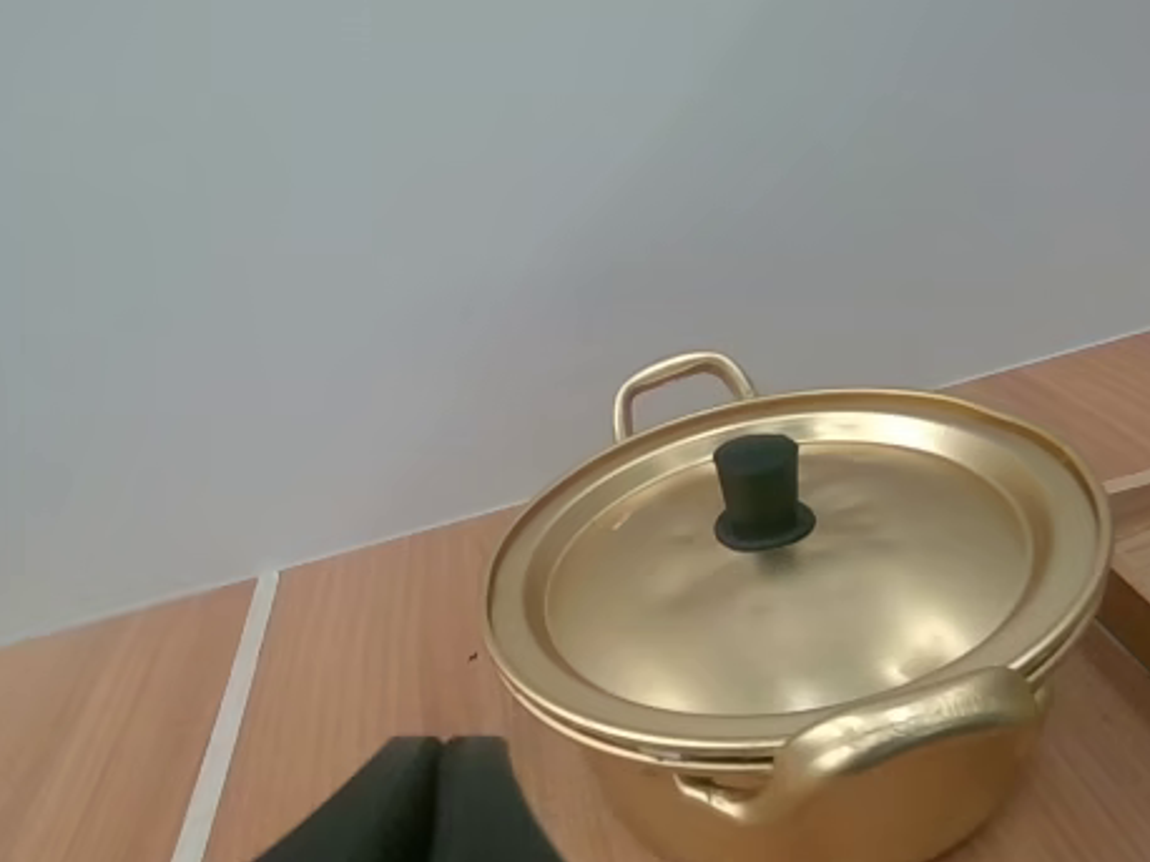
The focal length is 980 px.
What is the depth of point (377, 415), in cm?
45.4
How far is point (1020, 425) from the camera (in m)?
0.279
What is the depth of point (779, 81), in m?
0.396
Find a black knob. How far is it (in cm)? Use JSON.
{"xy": [759, 466], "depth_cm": 25.3}
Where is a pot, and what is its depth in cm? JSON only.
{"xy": [797, 611], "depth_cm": 23.8}
